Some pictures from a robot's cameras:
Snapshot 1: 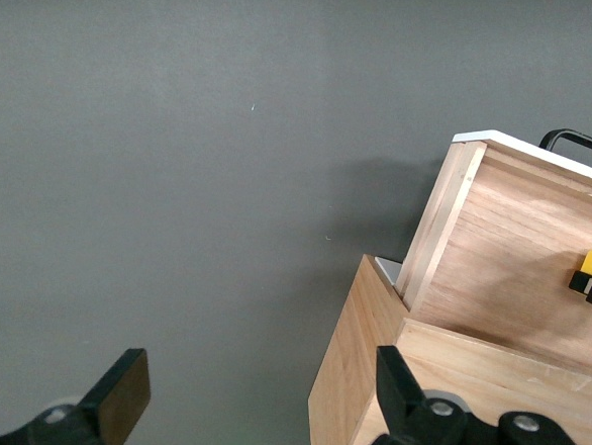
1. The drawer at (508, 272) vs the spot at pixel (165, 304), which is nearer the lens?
In the comparison between the drawer at (508, 272) and the spot at pixel (165, 304), the closer to the camera is the drawer at (508, 272).
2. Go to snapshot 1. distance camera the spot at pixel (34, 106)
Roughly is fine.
Along the camera's viewing axis, the spot at pixel (34, 106) is 20 inches out.
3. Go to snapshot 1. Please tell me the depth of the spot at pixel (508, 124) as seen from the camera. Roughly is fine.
Measured from the camera, the spot at pixel (508, 124) is 21 inches away.
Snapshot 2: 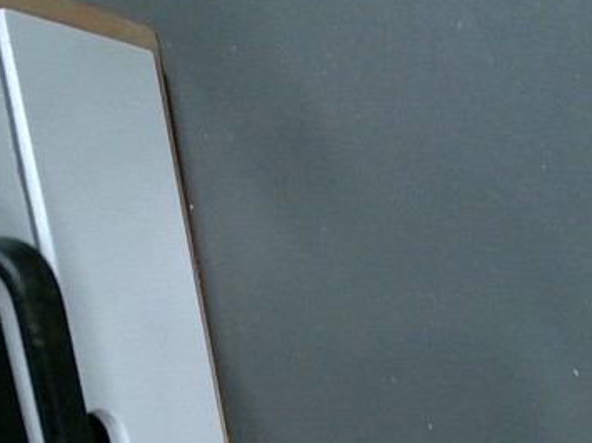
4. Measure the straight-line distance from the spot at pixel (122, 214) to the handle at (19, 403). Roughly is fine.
The spot at pixel (122, 214) and the handle at (19, 403) sit about 4 inches from each other.
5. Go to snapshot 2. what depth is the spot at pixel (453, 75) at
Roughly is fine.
Relative to the camera, the spot at pixel (453, 75) sits at a depth of 11 inches.
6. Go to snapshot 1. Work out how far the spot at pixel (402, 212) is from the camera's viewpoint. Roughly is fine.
The z-distance from the camera to the spot at pixel (402, 212) is 22 inches.
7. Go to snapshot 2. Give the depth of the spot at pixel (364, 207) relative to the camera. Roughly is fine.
The camera sees the spot at pixel (364, 207) at a depth of 12 inches.
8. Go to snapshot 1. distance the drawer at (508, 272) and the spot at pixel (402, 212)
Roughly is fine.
The spot at pixel (402, 212) lies at a distance from the drawer at (508, 272) of about 6 inches.
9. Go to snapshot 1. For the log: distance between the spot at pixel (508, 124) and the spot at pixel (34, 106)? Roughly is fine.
Between the spot at pixel (508, 124) and the spot at pixel (34, 106), the distance is 25 inches.
